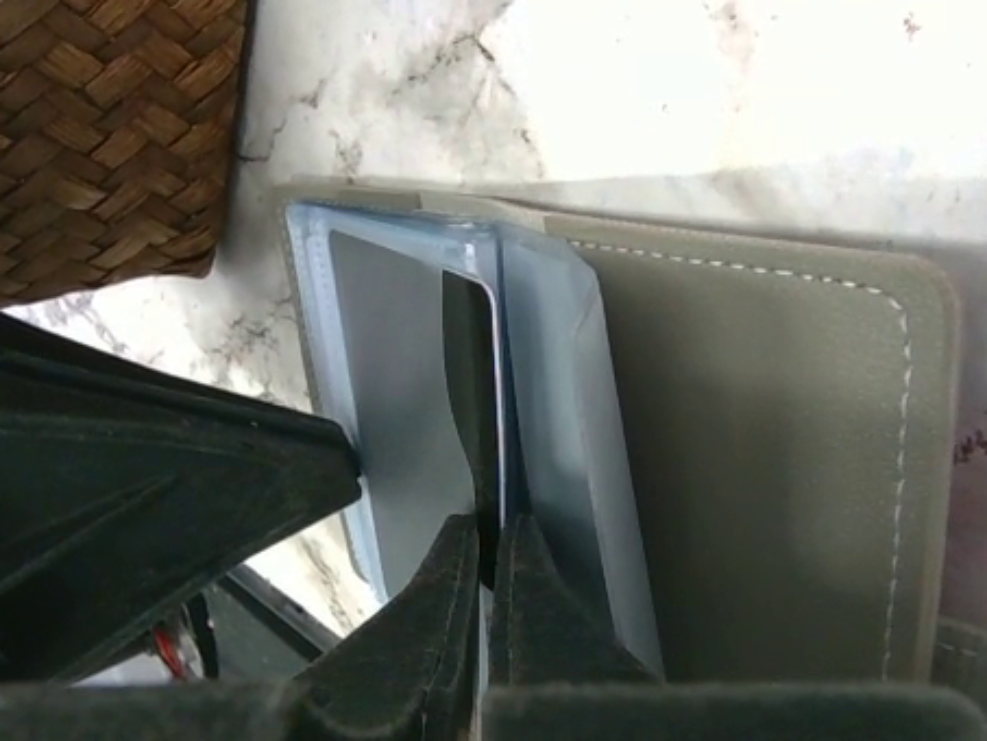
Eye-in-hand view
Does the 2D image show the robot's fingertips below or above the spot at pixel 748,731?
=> above
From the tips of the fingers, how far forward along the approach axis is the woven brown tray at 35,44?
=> 7.7 centimetres
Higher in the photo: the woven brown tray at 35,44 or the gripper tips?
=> the woven brown tray at 35,44
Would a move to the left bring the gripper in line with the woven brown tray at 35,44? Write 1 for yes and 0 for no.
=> 1
